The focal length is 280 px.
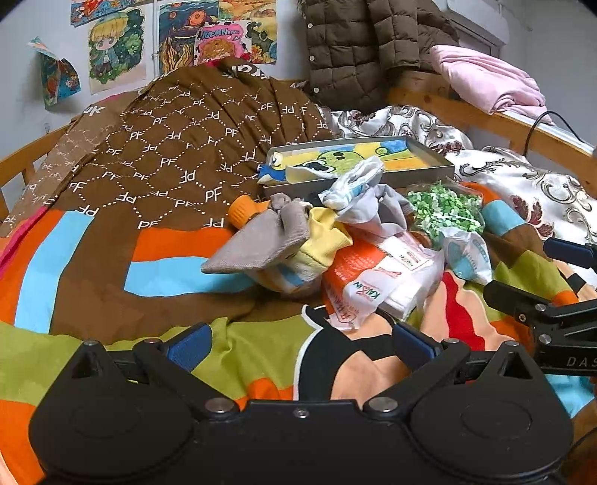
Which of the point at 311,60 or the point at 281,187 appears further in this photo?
the point at 311,60

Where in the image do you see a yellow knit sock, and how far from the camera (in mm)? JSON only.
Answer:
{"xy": [325, 239], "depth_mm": 247}

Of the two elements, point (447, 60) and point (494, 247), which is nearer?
point (494, 247)

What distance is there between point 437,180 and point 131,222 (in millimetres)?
476

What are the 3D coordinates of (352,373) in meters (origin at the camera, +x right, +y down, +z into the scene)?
(0.037, 0.088, 0.190)

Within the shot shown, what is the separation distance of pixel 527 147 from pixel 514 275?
1.105ft

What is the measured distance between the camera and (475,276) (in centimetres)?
27.6

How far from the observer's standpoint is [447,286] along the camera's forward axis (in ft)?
0.878

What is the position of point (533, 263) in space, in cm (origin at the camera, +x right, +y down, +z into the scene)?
(30.2, 1.0, 26.8)

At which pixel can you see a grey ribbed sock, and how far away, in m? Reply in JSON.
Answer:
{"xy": [258, 243], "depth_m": 0.239}

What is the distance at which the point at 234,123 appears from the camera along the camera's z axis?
1.951ft

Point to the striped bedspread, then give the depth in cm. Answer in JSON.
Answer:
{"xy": [75, 243], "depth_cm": 23.4}

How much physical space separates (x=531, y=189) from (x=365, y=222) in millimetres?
353

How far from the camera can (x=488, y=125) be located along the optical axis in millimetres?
480

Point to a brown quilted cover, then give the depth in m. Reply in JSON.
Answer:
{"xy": [168, 149], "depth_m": 0.493}

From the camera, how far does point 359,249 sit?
0.292 meters

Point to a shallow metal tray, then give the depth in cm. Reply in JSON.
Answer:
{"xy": [429, 175], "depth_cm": 41.9}

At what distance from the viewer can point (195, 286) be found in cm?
27.0

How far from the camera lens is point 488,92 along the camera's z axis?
43.6 cm

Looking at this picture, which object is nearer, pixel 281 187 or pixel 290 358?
pixel 290 358

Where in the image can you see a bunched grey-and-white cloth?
(358,194)

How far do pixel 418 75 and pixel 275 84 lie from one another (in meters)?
0.427

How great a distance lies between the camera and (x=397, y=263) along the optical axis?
0.894 ft
